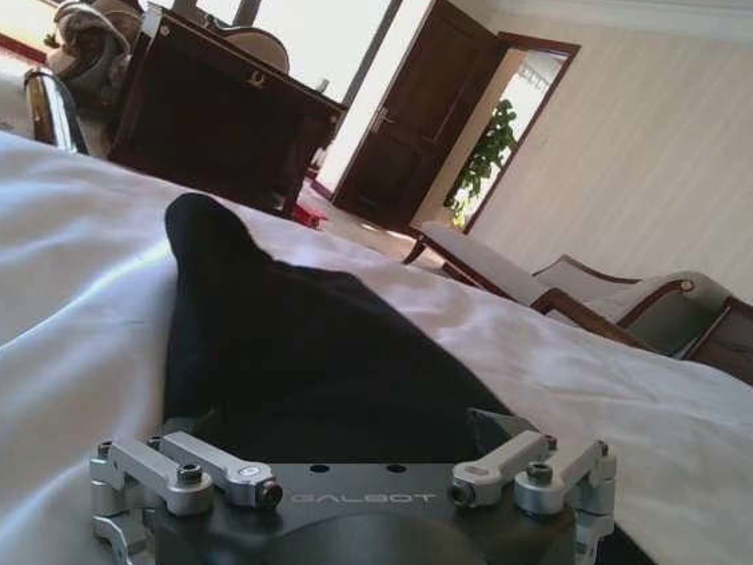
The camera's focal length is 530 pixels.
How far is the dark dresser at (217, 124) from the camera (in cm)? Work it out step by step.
Physical size ~ 124.5 cm
Edge pixels: (125, 78), (306, 168)
Apparent size = sqrt((306 - 125)**2 + (168 - 78)**2) = 202 px
Distance = focal length * physical size / apparent size = 530 * 124.5 / 202 = 326.7 cm
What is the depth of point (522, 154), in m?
4.292
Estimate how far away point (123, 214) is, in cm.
33.4
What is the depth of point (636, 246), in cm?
344.4
